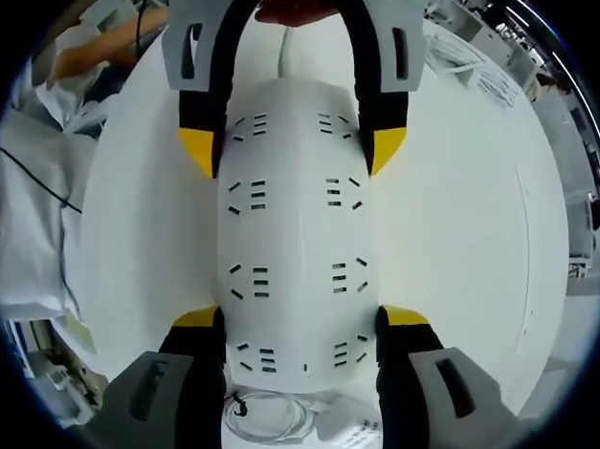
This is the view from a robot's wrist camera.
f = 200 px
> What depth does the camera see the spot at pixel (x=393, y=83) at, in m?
0.071 meters
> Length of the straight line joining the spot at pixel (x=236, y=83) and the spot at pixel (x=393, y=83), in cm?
14.0 centimeters
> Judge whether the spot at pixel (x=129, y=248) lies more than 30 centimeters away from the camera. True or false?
False
